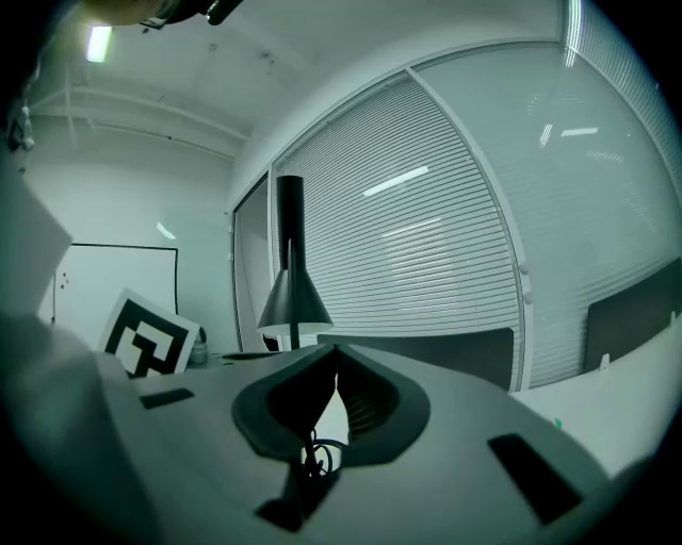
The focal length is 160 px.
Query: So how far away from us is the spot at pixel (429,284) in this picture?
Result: Around 518mm.
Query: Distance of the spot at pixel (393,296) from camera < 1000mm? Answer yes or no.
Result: Yes.
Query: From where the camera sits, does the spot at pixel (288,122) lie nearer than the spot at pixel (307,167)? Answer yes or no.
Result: No.
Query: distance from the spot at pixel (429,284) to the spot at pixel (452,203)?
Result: They're about 299mm apart.
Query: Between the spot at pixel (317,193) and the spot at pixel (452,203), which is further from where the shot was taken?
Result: Probably the spot at pixel (317,193).
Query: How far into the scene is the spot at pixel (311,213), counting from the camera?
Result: Looks like 873mm.
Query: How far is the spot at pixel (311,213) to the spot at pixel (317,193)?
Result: About 121mm.
